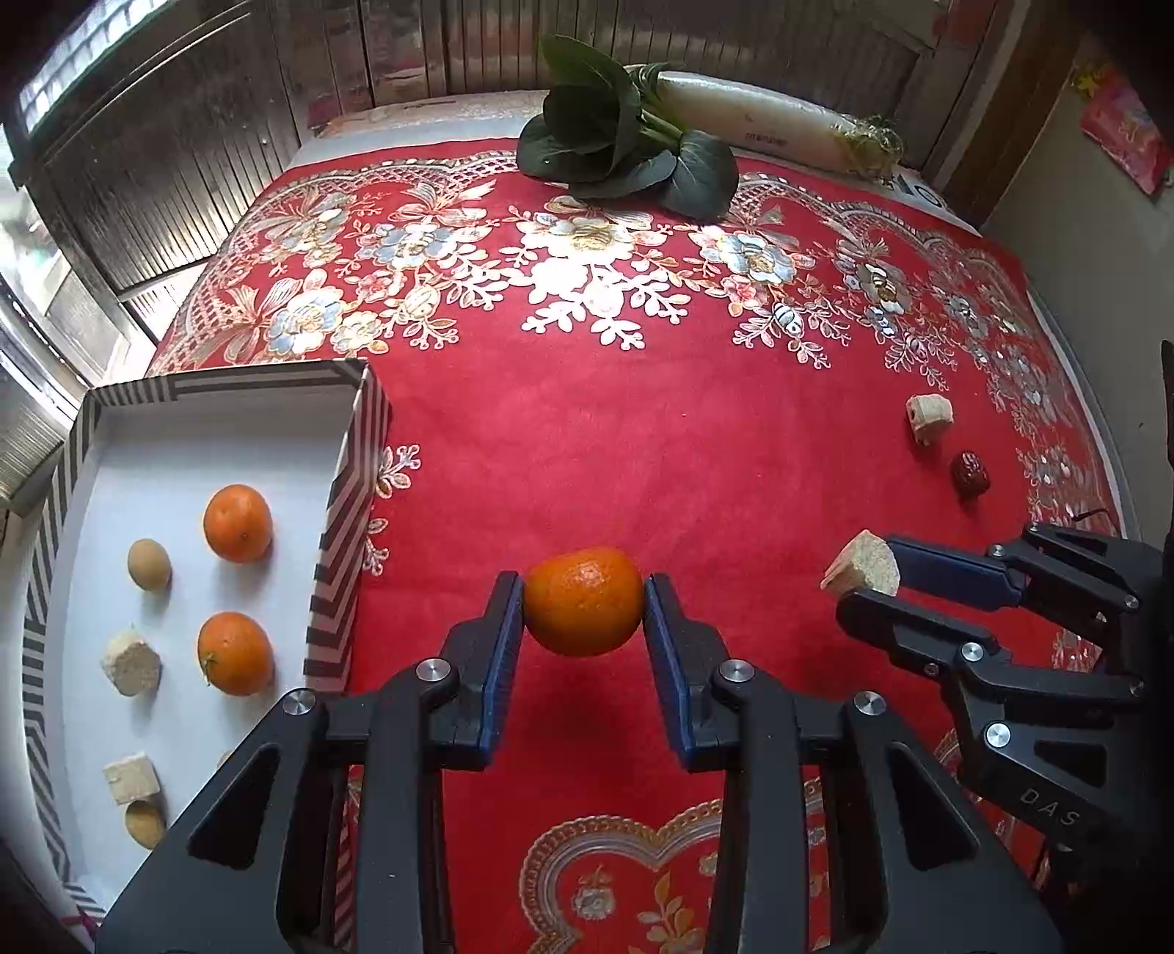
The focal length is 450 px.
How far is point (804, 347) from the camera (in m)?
0.222
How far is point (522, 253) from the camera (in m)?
0.236
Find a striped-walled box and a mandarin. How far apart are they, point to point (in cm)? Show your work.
Striped-walled box: at (323, 654), depth ≈ 12.1 cm
Mandarin: at (585, 597), depth ≈ 10.7 cm
Difference in the image plane ≈ 8.8 cm
Depth difference = 12.1 - 10.7 = 1.4 cm
Total distance = √(difference in the image plane² + depth difference²) = √(8.8² + 1.4²) = 8.9 cm
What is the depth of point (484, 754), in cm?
6.6
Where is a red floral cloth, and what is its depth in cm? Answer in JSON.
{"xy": [690, 398], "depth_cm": 20.2}
